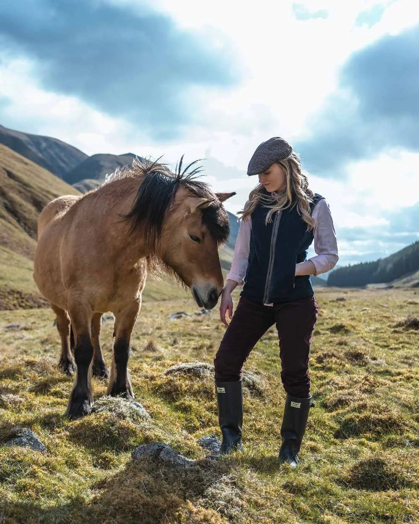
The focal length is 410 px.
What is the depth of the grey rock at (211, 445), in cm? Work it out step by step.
Edge pixels: (198, 443), (221, 443)
Real span ~ 27.3 cm
Span in the image = 221 - 198 = 23 px
Depth = focal length * real span / span in the image = 410 * 27.3 / 23 = 486.7 cm
